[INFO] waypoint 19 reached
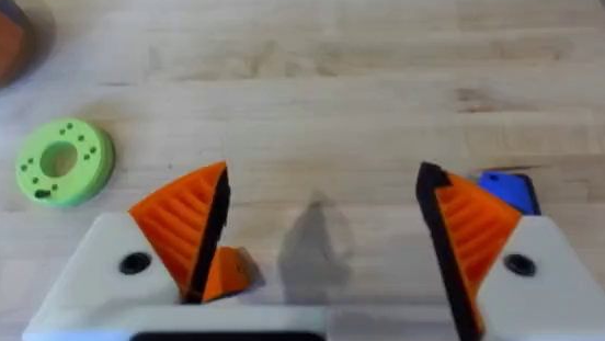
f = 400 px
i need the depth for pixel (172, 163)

About 40.4 centimetres from the camera.

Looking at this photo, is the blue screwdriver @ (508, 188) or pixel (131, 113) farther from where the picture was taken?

Pixel (131, 113) is deeper.

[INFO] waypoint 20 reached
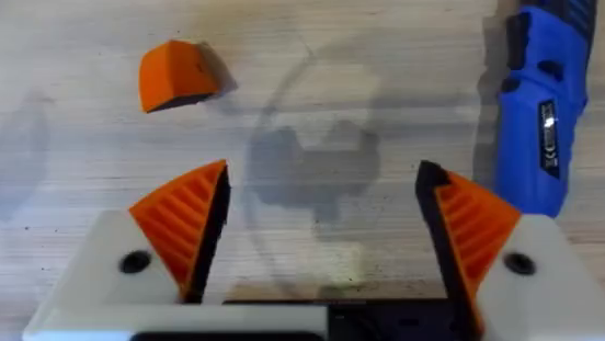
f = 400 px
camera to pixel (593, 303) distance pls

I'd estimate 10.3 centimetres.

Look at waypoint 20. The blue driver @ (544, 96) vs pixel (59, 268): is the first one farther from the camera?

no

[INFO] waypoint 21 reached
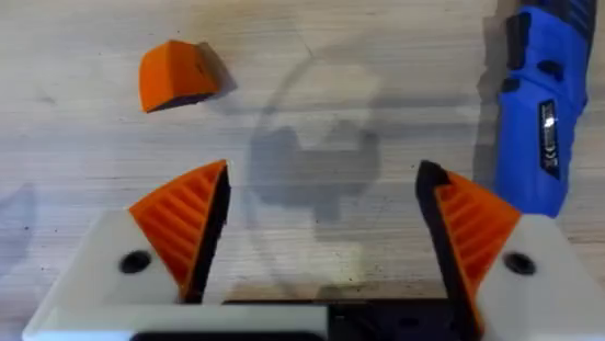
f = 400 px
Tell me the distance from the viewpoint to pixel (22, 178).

Roughly 32.9 centimetres.

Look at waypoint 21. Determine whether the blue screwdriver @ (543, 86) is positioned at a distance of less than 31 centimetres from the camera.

yes

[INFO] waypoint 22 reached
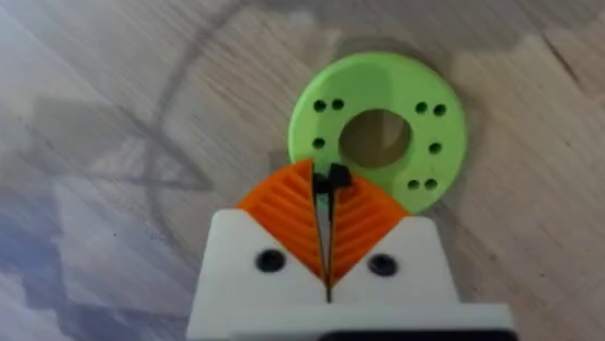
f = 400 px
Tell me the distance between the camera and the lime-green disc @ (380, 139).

Its depth is about 20.5 centimetres.

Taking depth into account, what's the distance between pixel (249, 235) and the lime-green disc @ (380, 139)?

The distance is about 9.1 centimetres.

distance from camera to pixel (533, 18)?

Looks like 18.4 centimetres.

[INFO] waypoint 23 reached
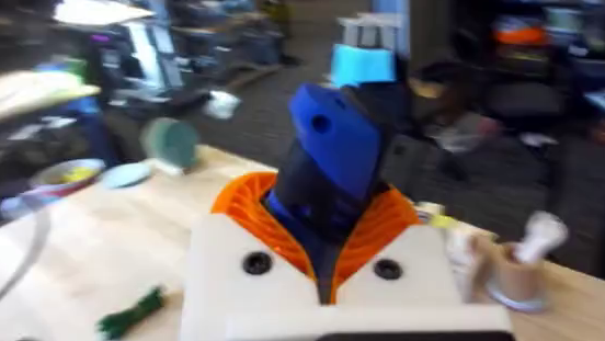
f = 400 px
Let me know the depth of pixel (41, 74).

178.0 centimetres from the camera.

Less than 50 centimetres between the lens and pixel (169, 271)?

no

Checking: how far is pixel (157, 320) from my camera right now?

61.2 centimetres or so.

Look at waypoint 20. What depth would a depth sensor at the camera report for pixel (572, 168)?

29.2 centimetres, roughly.

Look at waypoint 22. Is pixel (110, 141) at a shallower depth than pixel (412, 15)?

no

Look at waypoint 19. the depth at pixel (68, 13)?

It's 46.2 centimetres away.

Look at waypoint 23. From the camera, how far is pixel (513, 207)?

Its depth is about 215.6 centimetres.

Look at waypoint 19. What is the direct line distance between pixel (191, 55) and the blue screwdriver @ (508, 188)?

About 33.9 centimetres.

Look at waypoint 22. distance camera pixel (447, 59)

It's 19.5 centimetres away.

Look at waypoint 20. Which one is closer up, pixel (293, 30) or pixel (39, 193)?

Pixel (293, 30).

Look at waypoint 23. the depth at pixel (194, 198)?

Its depth is about 90.5 centimetres.

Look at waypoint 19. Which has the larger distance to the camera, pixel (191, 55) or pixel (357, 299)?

Pixel (191, 55), by depth.

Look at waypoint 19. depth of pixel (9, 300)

Approximately 38.9 centimetres.

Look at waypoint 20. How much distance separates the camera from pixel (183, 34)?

About 29.2 centimetres.

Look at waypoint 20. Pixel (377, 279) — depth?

I'd say 32.4 centimetres.

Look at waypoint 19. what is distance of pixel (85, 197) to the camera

Looks like 39.5 centimetres.

